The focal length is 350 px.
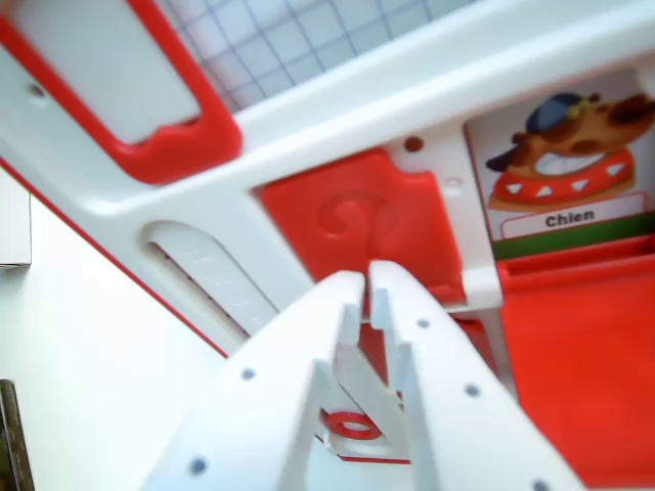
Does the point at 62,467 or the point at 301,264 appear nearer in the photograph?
the point at 301,264

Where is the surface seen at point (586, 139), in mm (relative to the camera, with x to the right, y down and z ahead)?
(38, -14, 52)

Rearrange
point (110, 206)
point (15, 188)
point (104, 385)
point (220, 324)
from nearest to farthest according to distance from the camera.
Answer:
1. point (110, 206)
2. point (220, 324)
3. point (104, 385)
4. point (15, 188)

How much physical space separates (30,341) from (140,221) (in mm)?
270

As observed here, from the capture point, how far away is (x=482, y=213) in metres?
0.060

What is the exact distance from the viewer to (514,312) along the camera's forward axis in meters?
0.067

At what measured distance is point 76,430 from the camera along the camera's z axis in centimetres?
22.1

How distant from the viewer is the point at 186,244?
0.077 meters

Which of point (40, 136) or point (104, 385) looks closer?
point (40, 136)

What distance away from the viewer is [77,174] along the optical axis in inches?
2.68

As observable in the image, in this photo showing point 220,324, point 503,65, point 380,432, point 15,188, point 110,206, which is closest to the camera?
point 503,65

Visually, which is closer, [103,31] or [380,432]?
[103,31]

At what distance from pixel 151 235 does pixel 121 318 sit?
0.578ft

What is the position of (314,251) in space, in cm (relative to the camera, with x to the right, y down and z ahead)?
(-0.3, 0.4, 7.2)

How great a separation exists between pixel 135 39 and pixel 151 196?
0.027 metres

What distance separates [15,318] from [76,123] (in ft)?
0.972

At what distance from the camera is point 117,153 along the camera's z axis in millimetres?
64

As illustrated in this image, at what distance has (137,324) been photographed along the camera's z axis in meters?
0.212

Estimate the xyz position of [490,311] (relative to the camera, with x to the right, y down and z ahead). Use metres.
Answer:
(0.033, 0.016, 0.073)

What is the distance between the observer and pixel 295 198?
6.4 cm

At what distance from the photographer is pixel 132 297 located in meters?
0.217
